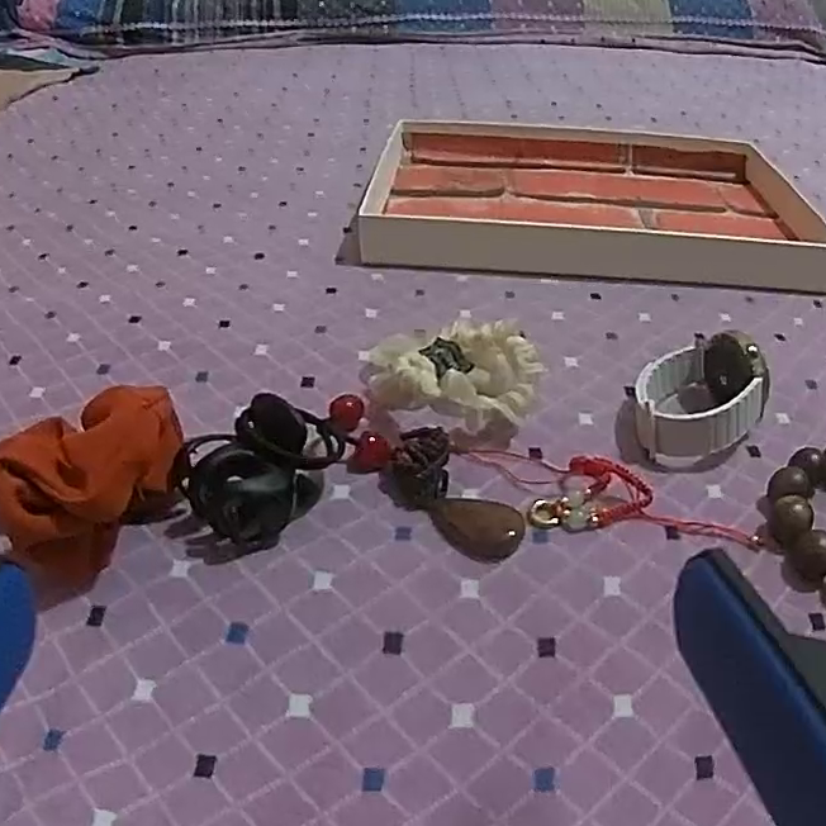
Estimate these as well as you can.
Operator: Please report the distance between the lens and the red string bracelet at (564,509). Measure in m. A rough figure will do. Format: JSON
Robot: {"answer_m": 0.29}
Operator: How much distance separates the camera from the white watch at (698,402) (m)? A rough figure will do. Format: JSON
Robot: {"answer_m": 0.36}
